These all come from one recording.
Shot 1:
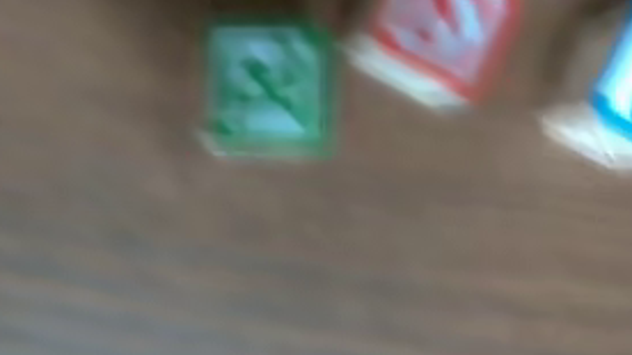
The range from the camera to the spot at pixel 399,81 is 216 millimeters.
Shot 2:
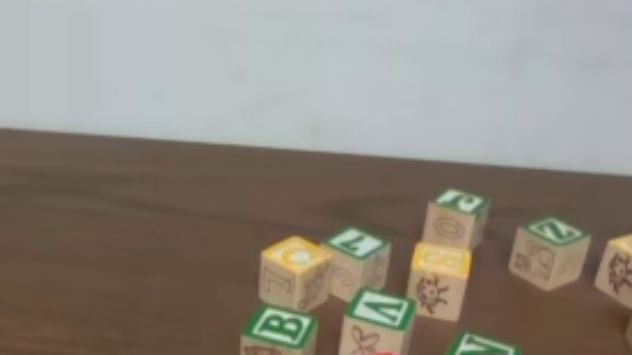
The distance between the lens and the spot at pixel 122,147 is 612 millimeters.
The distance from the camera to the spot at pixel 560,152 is 620 millimeters.
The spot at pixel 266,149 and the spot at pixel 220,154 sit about 39 millimeters from each other.
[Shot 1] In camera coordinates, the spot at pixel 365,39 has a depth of 197 millimeters.
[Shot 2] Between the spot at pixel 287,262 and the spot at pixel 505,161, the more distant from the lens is the spot at pixel 505,161.
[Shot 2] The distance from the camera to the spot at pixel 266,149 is 624 millimeters.
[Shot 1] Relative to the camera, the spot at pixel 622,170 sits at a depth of 239 millimeters.
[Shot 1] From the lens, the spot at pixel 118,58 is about 211 millimeters away.
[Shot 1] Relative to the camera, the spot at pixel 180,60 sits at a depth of 215 millimeters.
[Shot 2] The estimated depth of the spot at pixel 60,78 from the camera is 616 millimeters.
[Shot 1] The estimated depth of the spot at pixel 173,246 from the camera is 213 millimeters.
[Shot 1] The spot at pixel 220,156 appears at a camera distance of 217 millimeters.
